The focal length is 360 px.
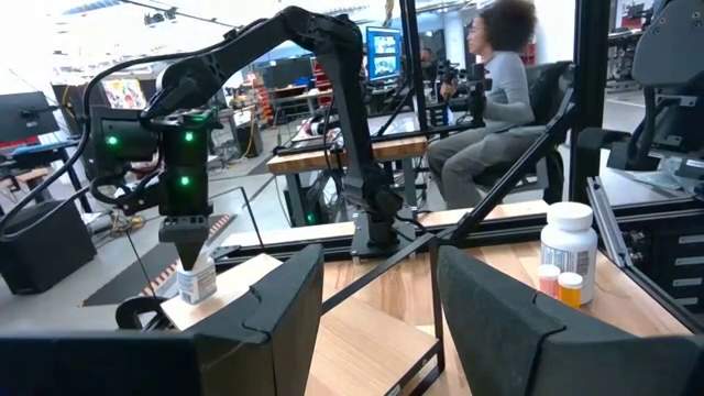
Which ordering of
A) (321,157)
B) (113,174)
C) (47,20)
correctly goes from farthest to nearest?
(47,20) > (321,157) > (113,174)

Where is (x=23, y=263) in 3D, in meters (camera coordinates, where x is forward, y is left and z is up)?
(2.556, 2.402, -0.457)

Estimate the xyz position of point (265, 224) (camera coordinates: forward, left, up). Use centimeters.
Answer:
(308.3, 76.8, -21.1)

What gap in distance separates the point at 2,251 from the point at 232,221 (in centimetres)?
163.1

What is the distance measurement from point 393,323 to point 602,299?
0.295m

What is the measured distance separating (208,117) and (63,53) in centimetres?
562.8

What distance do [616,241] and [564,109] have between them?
22.4 centimetres

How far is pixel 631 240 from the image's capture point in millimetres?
625

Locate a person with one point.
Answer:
(497, 88)

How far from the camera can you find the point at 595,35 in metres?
0.509

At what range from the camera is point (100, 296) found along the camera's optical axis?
2.463 meters

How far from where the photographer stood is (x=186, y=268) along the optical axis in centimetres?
52.6

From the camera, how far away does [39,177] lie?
311.4 cm

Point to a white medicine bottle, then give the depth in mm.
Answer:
(196, 282), 537 mm

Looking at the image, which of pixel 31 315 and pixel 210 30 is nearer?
pixel 31 315

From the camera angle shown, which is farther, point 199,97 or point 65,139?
point 65,139

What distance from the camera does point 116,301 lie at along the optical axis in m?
2.351

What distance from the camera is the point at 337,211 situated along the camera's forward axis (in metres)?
2.647

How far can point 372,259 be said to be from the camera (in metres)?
0.676
